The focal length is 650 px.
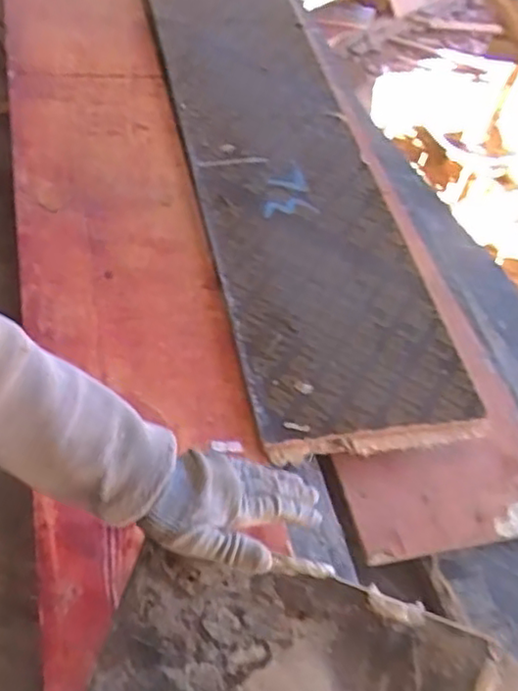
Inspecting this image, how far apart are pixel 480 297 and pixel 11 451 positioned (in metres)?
0.950

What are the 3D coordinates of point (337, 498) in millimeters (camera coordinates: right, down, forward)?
(95, 187, 794)

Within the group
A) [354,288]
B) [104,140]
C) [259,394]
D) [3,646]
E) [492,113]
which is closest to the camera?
[3,646]

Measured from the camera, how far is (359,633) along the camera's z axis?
0.518 metres

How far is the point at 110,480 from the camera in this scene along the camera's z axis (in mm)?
455

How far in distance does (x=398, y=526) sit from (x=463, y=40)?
2.307 m

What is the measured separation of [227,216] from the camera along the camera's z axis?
3.263ft

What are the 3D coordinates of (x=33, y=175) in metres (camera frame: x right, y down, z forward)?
(-0.338, -0.255, 0.969)

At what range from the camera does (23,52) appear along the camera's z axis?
44.37 inches

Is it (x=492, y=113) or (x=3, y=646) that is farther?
(x=492, y=113)

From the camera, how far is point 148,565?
527mm

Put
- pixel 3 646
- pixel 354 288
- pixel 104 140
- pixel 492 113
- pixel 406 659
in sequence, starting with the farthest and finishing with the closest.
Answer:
pixel 492 113 → pixel 104 140 → pixel 354 288 → pixel 3 646 → pixel 406 659

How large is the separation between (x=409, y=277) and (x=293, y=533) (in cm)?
43.6

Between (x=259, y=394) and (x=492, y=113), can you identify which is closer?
(x=259, y=394)

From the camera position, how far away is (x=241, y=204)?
3.307ft

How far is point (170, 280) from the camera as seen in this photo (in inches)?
36.13

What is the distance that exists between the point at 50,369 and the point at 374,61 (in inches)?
98.31

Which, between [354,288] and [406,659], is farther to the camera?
[354,288]

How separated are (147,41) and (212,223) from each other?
18.93 inches

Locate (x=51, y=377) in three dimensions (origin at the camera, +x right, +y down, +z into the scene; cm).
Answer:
(-14.2, 2.2, 43.5)

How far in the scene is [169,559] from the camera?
1.737 feet

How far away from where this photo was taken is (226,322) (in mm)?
881

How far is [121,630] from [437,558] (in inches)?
16.71
